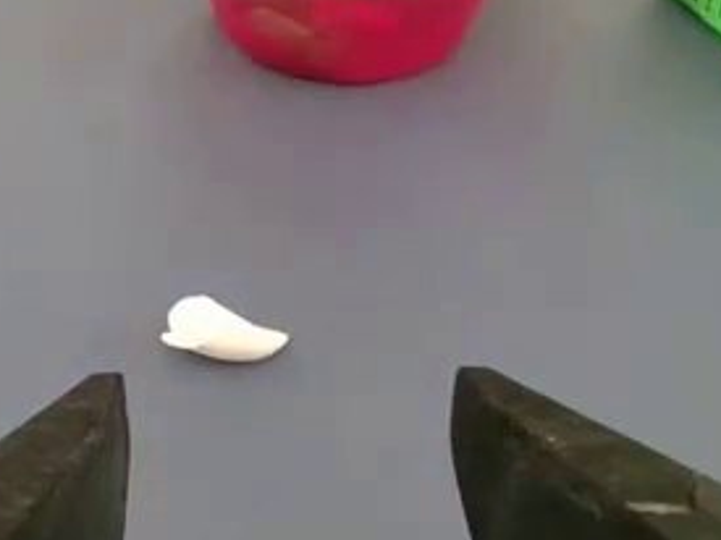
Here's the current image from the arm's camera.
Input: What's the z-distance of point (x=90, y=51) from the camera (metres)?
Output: 0.315
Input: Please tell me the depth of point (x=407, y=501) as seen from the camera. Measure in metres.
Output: 0.208
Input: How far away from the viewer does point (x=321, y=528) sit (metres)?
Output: 0.201
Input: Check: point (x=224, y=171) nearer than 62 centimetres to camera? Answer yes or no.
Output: yes
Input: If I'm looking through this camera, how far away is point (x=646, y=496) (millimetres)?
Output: 76
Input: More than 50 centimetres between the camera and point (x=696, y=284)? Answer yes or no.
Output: no
